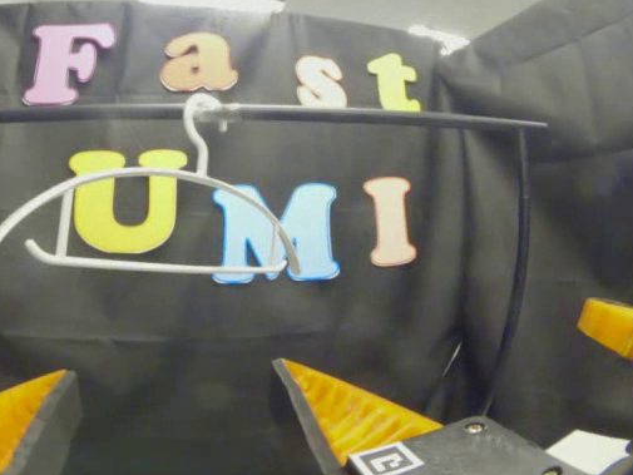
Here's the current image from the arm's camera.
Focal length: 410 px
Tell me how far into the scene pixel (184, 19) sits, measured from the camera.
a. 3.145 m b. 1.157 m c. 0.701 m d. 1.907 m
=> b
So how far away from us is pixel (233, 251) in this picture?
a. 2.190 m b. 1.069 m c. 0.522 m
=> b
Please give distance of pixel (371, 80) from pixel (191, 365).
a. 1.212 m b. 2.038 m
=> a
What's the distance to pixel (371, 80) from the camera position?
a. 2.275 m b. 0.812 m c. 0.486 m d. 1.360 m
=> d
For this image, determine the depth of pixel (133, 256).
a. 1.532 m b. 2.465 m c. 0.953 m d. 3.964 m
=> c
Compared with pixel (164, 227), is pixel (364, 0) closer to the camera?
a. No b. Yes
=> a
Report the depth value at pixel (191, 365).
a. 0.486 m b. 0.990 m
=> b
